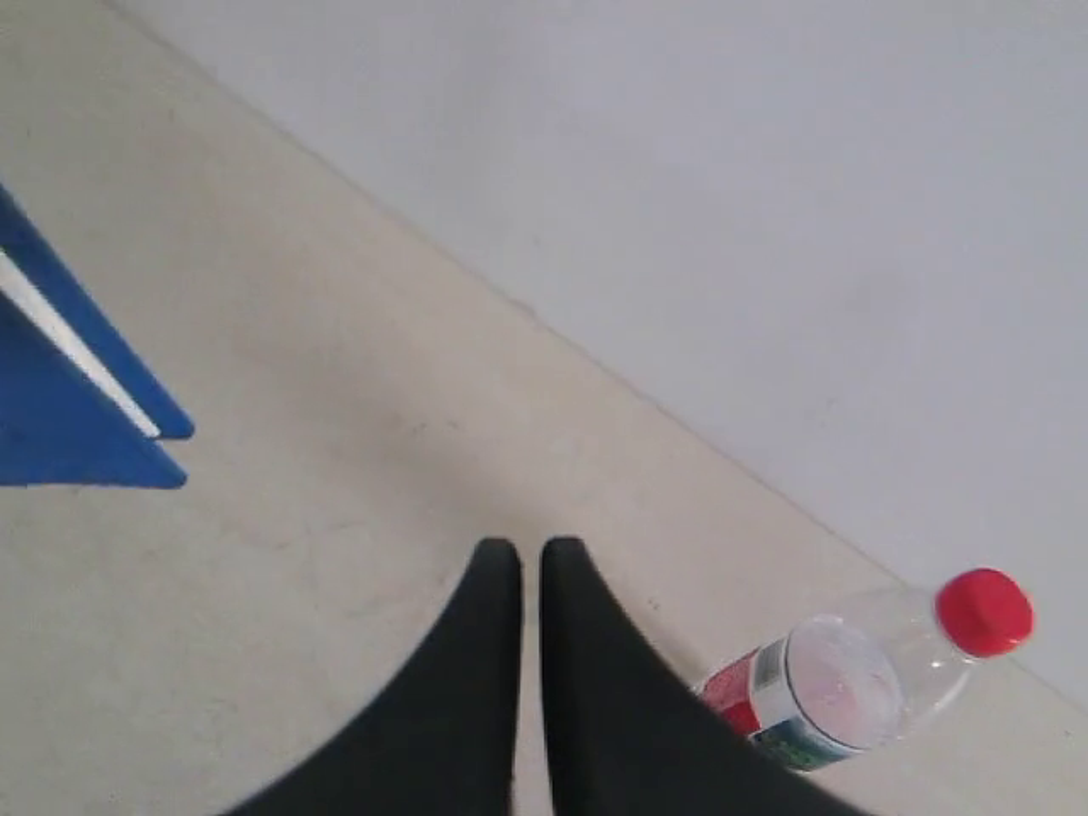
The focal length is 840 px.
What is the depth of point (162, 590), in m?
0.452
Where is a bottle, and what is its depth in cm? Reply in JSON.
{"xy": [859, 675], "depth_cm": 38.1}
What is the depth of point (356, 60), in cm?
57.9
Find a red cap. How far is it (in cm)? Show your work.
Pixel: (983, 611)
Endpoints: (955, 642), (1014, 583)
Size in pixels = √((1014 − 955)² + (642 − 583)²) = 83 px
Physical size ≈ 3.4 cm
Depth = focal length × physical size / size in pixels = 840 × 3.4 / 83 = 34.4 cm
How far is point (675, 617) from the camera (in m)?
0.542
